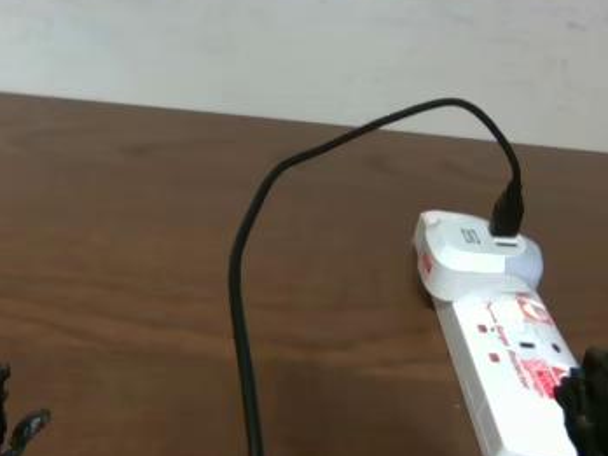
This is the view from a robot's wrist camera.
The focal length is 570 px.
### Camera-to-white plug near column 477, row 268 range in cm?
33.9 centimetres

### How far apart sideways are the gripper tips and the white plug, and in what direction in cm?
12.1 centimetres right

